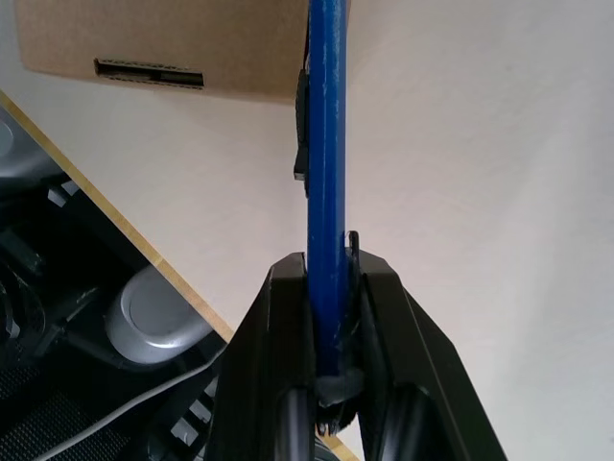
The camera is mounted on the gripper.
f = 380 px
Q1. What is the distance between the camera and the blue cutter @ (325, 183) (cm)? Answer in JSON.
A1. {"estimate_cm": 7.1}

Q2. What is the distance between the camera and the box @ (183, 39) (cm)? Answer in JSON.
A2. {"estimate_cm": 10.2}

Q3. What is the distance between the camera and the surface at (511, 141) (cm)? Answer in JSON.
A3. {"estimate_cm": 13.7}

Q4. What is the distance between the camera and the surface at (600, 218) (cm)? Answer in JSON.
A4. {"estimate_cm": 13.6}

